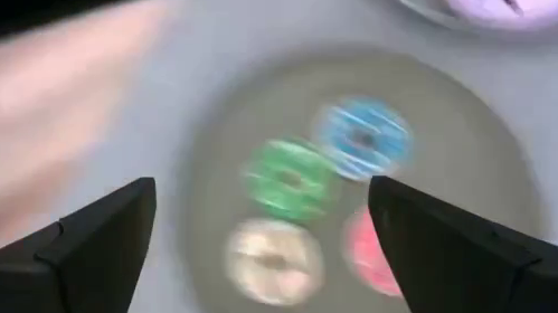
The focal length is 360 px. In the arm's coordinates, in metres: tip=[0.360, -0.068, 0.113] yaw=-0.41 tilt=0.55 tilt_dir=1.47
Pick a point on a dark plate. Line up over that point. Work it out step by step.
Dark plate: pixel (476, 196)
Spot straight below the gripper: (282, 195)
Offset right in the picture ≈ 0.108 m
Offset up in the picture ≈ -0.001 m
Picture right, in the arm's axes = (cos(yaw), sin(yaw)) = (cos(-0.41), sin(-0.41)) = (0.917, -0.399)
Picture up, in the arm's axes = (-sin(yaw), cos(yaw)) = (0.399, 0.917)
Move = offset right × picture right + offset up × picture up = 0.108 × (0.917, -0.399) + (-0.001) × (0.399, 0.917) = (0.099, -0.044) m
New position = tip + move = (0.360, -0.068) + (0.099, -0.044) = (0.459, -0.112) m
Length of the move = √(0.099² + (-0.044)²) = 0.108 m
Lined up to begin with (within 0.02 m)? 0.108 ≥ 0.02, so no
